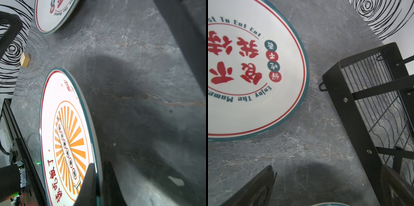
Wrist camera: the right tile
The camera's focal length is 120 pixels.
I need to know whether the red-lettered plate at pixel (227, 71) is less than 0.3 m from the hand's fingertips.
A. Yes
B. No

A

